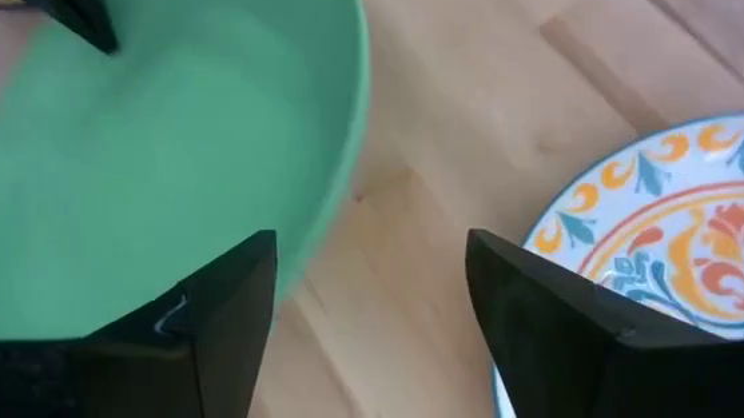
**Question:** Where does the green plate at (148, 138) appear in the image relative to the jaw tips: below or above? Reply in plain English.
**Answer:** In the image, the green plate at (148, 138) is above the jaw tips.

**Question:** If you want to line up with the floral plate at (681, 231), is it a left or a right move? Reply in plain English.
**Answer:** The floral plate at (681, 231) is positioned to the gripper's right.

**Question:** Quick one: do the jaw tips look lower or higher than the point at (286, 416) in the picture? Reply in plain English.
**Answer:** In the picture, the jaw tips appear higher than the point at (286, 416).

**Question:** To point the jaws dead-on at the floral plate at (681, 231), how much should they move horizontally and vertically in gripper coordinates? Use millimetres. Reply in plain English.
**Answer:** Aligning the claw with the floral plate at (681, 231) in the gripper's own frame takes 124 mm right and 26 mm down.

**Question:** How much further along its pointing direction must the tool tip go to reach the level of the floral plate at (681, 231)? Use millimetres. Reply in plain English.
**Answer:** Projected onto the approach axis, the distance from the fingertips to the floral plate at (681, 231) comes to 58 mm.

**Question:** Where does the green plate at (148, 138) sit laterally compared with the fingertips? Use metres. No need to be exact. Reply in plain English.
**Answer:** Taken left-right from the claw, the green plate at (148, 138) is located 0.13 m left.

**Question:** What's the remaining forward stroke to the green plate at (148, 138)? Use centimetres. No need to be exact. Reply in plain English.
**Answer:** To be level with the green plate at (148, 138), the gripper must still advance 15 cm.

